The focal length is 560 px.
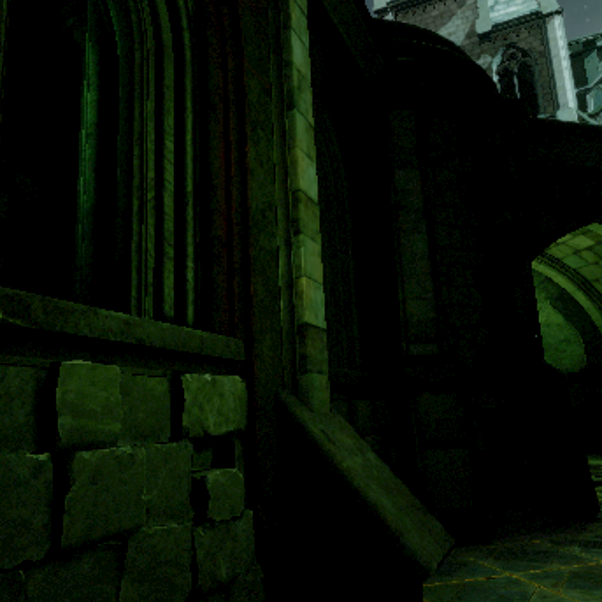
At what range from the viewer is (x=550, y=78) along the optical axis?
27120 millimetres

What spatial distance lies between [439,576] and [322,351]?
286cm

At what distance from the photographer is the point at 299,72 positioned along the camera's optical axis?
18.2 ft

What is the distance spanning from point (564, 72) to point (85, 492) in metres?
30.0

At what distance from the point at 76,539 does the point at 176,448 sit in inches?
36.6

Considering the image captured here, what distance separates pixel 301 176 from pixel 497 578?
451 centimetres

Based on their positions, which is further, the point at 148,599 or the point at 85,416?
the point at 148,599

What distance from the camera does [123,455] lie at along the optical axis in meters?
2.90

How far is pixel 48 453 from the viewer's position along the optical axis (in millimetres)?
2596

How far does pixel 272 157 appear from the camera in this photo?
16.9ft

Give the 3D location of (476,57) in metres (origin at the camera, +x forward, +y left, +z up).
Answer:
(28.96, -9.00, 12.58)

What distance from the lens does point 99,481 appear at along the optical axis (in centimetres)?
273

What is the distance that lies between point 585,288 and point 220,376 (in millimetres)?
14657

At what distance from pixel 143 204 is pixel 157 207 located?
0.38 feet

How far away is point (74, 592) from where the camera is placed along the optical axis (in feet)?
8.52

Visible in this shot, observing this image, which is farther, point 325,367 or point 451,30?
point 451,30

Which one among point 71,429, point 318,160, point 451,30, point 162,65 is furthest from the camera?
point 451,30

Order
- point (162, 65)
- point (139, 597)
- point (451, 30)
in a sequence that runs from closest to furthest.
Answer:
point (139, 597), point (162, 65), point (451, 30)

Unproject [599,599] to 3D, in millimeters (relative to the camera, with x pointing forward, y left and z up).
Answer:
(5020, -2633, -2632)

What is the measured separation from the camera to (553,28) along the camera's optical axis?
27.2 m

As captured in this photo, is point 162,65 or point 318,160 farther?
point 318,160

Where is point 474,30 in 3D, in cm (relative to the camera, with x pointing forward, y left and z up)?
(2923, -900, 1407)

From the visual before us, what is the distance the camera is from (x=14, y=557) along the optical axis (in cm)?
236
